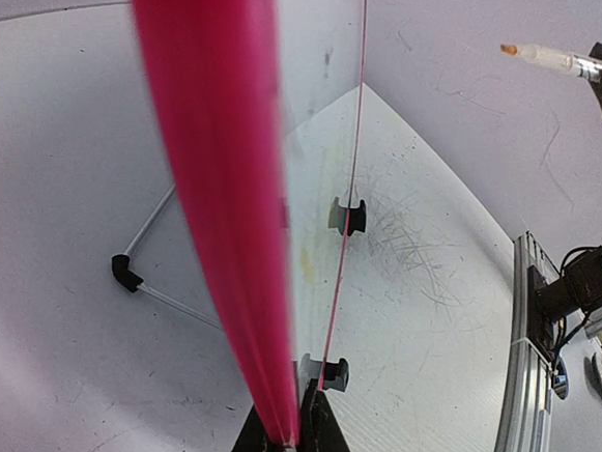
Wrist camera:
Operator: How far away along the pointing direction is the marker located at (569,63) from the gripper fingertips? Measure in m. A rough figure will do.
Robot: Roughly 0.06 m ahead of the tips.
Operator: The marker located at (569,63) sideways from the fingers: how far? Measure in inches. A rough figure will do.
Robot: I'd say 4 in right.
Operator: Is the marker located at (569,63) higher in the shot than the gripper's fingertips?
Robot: Yes.
